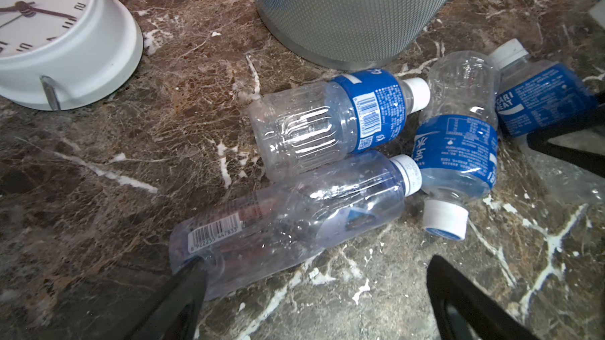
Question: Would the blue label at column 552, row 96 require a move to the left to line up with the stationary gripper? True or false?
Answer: true

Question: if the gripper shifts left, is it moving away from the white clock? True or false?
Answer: false

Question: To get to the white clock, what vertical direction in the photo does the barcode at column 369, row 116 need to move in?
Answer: up

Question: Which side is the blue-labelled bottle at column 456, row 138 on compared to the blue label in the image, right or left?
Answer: left

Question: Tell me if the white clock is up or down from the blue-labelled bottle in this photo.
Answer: up

